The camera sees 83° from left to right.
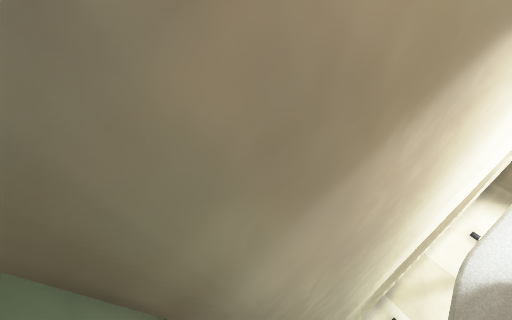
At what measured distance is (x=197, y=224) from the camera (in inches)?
3.35

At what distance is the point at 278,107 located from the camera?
0.077m

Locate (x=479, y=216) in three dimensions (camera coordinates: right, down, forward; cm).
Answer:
(121.0, 30.6, 156.1)

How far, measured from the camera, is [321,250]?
19.0cm

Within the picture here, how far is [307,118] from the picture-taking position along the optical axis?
3.49 inches

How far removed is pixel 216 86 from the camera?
0.198 feet

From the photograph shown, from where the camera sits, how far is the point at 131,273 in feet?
0.259

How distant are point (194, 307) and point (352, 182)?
3.73 inches

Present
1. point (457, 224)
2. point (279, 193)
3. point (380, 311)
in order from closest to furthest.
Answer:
point (279, 193) < point (380, 311) < point (457, 224)

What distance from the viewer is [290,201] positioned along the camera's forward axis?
11.6cm

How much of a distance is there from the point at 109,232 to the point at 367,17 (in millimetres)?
85

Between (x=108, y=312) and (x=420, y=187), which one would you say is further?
(x=420, y=187)

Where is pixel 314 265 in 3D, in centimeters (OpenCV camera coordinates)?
(4.1, 7.4, 20.2)

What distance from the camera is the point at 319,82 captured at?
0.082 meters

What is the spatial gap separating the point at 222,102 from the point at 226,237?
0.177 ft

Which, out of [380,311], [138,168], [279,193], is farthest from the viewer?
[380,311]

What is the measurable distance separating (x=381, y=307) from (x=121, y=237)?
1656mm

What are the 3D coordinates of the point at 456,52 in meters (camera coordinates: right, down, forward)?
(0.093, -0.050, 0.134)

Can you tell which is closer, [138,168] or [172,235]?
[138,168]

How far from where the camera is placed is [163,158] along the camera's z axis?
2.47 inches

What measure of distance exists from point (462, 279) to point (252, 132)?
2.677 ft

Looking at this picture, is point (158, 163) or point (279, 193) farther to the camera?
point (279, 193)

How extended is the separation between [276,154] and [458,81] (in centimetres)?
13.6
